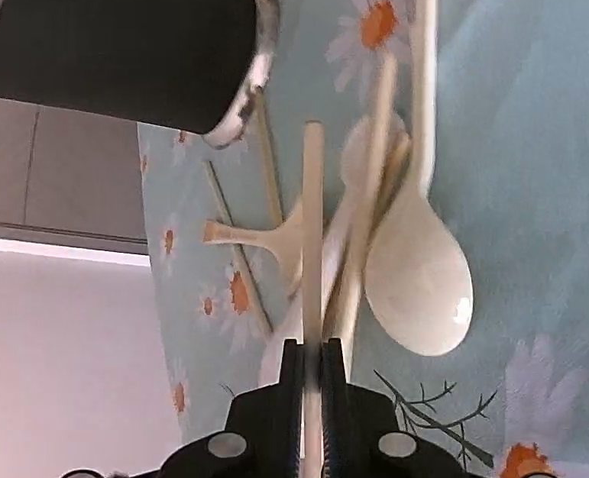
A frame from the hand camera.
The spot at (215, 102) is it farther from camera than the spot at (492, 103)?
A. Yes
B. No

A

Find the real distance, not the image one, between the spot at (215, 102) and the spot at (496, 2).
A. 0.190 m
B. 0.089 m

A

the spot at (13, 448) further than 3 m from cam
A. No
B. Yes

A

